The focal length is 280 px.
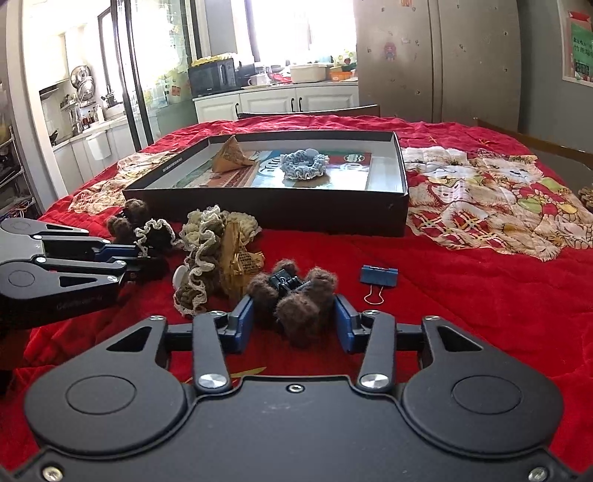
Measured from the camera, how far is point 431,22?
936 mm

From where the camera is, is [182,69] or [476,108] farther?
[182,69]

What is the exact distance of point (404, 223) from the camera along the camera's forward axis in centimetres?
21.8

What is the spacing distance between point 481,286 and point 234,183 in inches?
11.74

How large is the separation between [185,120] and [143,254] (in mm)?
2303

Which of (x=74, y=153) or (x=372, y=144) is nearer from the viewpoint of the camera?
(x=372, y=144)

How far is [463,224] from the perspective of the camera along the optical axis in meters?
0.228

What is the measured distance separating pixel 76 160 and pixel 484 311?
4122mm

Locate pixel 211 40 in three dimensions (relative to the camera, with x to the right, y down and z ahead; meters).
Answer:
(-0.774, -1.774, 2.007)

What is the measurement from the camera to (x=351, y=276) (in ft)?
0.639

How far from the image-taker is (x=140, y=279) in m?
0.196

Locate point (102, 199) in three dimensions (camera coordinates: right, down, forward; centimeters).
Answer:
(-33.4, -5.9, 39.3)

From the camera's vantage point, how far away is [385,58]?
1135 millimetres

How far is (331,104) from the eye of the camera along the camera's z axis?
170.5 centimetres

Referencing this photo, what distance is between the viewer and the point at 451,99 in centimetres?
112.5

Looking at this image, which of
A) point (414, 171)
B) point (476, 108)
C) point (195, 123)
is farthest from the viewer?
point (195, 123)

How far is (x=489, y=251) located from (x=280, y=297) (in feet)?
0.595

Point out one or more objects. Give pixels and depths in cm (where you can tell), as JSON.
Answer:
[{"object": "brown fuzzy hair clip", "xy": [297, 297], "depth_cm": 12.5}, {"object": "blue binder clip", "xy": [380, 276], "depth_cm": 18.1}, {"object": "brown lace scrunchie", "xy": [200, 267]}, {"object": "blue crochet scrunchie", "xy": [304, 165], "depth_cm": 33.1}, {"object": "black shallow box", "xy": [267, 211], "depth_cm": 24.8}, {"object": "beige scrunchie", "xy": [245, 223]}]
